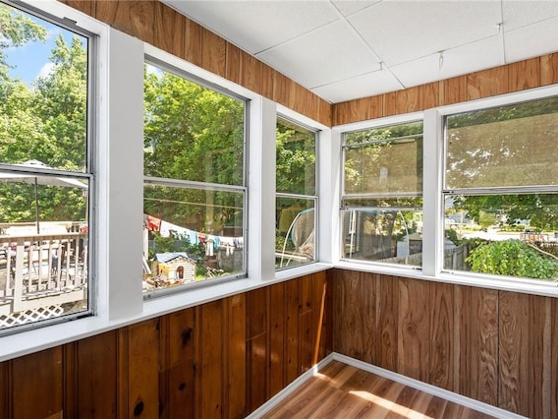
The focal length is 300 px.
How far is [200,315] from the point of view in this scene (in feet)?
6.34

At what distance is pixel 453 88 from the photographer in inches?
101

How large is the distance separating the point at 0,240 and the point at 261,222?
5.05 ft

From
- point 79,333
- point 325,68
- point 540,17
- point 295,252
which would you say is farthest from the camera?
point 295,252

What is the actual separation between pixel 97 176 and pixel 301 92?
1.96 meters

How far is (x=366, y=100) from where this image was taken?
10.1ft

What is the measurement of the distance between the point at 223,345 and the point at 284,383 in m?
0.88

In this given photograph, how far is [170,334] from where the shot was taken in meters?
1.79

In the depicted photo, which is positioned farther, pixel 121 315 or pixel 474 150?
pixel 474 150

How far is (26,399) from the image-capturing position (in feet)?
4.31

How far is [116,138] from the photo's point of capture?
1614 millimetres

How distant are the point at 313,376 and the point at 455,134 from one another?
8.79 feet

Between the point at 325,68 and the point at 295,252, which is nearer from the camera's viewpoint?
the point at 325,68

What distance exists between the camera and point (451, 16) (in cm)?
179

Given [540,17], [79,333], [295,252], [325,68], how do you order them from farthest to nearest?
[295,252], [325,68], [540,17], [79,333]

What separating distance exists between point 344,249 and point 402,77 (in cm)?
187

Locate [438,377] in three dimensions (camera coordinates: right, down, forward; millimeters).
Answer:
(1430, 1498, 2580)

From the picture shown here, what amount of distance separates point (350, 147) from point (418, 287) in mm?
1660

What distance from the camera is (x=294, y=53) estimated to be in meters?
2.29

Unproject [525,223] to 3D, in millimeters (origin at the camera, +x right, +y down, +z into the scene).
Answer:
(2028, 118, 2342)

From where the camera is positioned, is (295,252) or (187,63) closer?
(187,63)

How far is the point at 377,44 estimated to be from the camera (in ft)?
6.97

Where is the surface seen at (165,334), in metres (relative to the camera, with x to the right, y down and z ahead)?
(-0.66, 0.73, 1.76)
